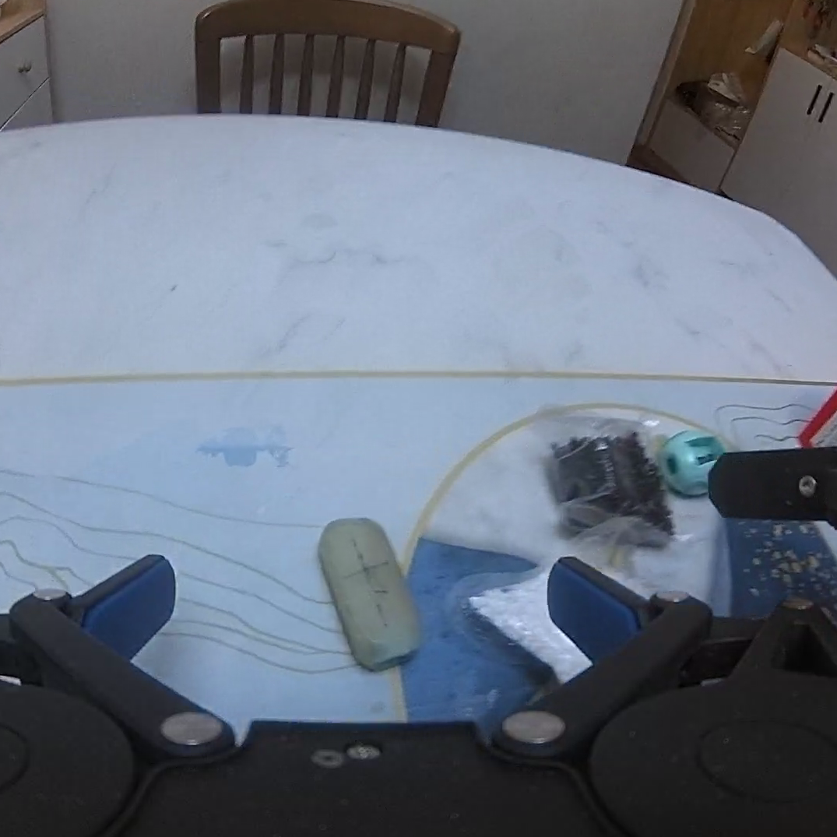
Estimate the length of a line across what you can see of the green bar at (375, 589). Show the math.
True size ≈ 2.5 cm
Edges: (333, 605), (406, 578)
Size in pixels = √((406 - 333)² + (605 - 578)²) = 78 px
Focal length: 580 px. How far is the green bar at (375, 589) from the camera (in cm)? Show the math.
Depth = focal length · true size / size in pixels = 580 · 2.5 / 78 = 18.6 cm
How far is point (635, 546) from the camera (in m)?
0.22
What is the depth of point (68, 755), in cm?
5.0
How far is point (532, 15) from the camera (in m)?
0.91
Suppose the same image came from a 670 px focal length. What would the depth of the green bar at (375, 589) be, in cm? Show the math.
Depth = focal length · true size / size in pixels = 670 · 2.5 / 78 = 21.5 cm
